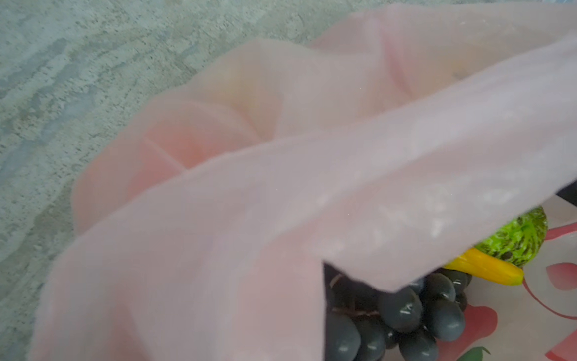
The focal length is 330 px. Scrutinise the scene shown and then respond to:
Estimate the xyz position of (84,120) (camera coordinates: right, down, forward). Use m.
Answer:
(-0.101, -0.027, 0.172)

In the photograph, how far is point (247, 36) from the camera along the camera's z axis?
0.773ft

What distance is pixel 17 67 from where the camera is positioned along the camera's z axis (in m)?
0.169

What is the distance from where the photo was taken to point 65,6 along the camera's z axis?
0.623 feet

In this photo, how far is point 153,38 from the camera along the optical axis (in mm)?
205

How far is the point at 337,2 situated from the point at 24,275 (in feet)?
0.903

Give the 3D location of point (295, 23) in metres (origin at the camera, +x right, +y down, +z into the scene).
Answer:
(0.006, -0.109, 0.260)

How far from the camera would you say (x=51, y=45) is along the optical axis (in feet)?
0.588

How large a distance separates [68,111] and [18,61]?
31mm

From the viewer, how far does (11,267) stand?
0.139m

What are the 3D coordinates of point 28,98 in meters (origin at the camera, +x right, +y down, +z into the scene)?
(-0.123, -0.036, 0.166)

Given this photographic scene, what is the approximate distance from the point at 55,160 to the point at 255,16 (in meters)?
0.155

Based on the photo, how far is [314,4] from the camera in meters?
0.276

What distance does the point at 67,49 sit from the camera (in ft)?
0.597

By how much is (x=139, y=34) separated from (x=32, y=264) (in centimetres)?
12.8

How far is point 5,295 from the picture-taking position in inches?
5.32
